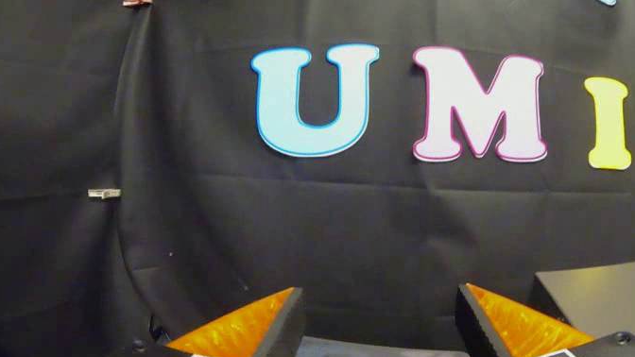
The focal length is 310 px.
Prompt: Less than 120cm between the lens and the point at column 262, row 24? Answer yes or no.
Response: yes

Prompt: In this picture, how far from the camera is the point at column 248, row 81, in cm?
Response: Maybe 71.1cm.

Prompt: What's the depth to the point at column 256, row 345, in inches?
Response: 4.0in from the camera.

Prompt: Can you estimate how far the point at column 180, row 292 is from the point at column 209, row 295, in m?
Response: They're about 0.115m apart.

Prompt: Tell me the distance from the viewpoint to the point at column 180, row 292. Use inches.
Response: Depth: 32.4in.

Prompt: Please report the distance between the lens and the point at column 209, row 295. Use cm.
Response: Maybe 79.1cm.

